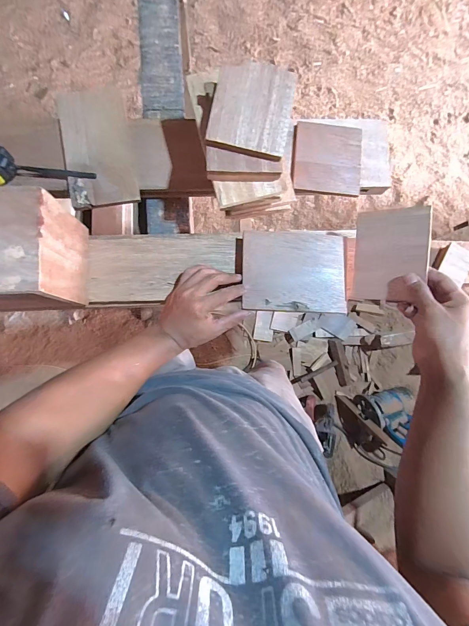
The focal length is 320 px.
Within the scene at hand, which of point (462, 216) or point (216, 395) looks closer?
point (216, 395)

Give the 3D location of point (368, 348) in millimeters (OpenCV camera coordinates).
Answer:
(535, 141, 1262)

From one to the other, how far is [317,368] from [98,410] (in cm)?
105.5

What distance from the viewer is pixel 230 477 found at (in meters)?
0.246

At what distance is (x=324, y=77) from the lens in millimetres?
1357

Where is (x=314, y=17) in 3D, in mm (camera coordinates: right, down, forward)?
(339, -1251, 1336)

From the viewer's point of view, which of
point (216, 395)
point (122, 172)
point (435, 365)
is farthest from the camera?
point (122, 172)

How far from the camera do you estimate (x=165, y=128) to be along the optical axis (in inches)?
21.46

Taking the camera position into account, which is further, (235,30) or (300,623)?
(235,30)

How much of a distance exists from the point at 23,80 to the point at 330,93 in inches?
49.82

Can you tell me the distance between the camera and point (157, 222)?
22.84 inches

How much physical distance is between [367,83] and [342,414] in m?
1.439

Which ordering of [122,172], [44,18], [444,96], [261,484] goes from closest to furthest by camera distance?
1. [261,484]
2. [122,172]
3. [44,18]
4. [444,96]

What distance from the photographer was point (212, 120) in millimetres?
432

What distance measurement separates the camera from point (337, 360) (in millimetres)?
1288

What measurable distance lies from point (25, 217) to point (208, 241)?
264 millimetres

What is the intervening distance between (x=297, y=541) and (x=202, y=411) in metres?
0.146

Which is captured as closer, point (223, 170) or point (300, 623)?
point (300, 623)

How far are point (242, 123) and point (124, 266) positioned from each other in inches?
11.09

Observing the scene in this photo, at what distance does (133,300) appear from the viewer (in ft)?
1.730

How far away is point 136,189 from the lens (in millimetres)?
537

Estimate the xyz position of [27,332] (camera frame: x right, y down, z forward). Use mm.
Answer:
(-832, 79, 1272)

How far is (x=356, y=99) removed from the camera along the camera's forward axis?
1385 mm
